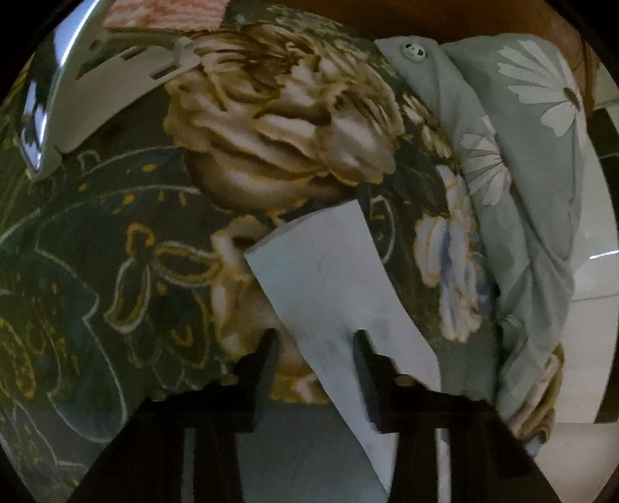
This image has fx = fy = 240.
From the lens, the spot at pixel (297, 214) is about 13.6 centimetres away.
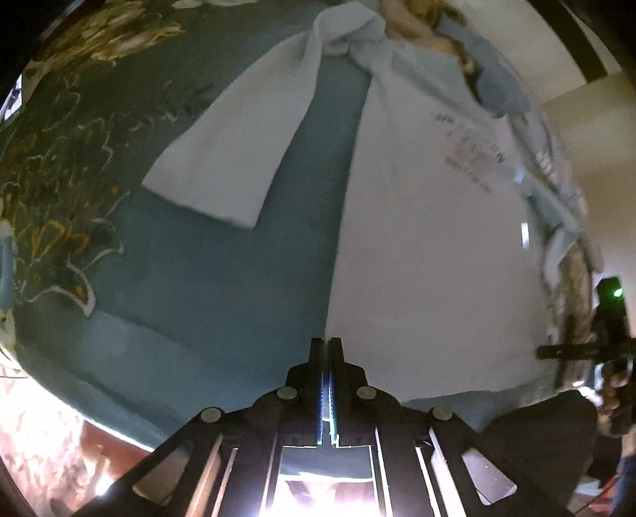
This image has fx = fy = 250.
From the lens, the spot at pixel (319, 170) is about 20.3 centimetres away.
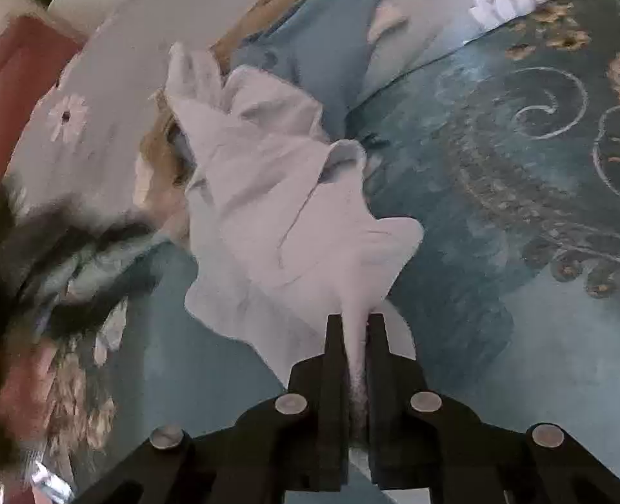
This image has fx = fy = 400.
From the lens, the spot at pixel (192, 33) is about 94.6 centimetres away.
